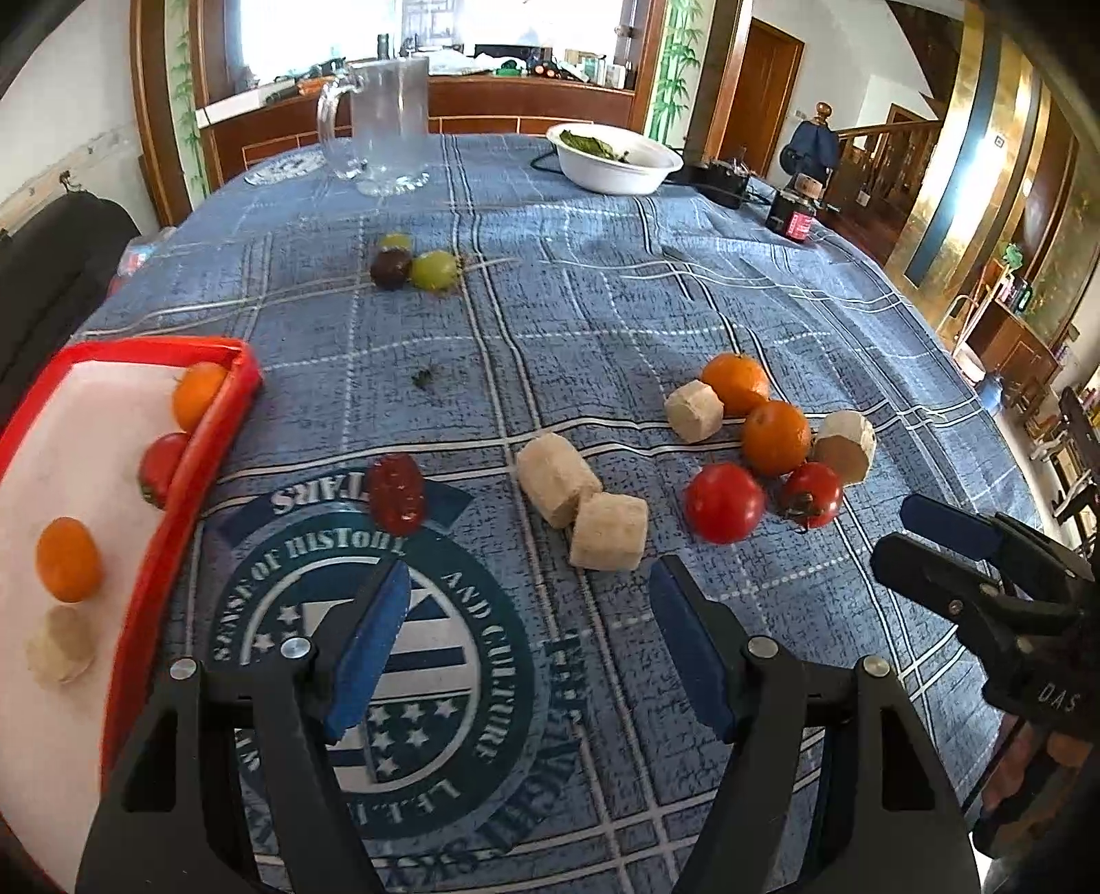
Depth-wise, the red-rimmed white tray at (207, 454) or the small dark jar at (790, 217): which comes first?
The red-rimmed white tray.
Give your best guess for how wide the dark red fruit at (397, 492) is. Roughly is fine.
Roughly 2 centimeters.
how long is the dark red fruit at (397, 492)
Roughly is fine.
Roughly 3 centimeters.
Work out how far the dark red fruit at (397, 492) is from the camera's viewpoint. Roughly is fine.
Roughly 15 centimeters.
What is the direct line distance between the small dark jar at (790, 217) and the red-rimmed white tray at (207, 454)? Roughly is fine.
Roughly 60 centimeters.
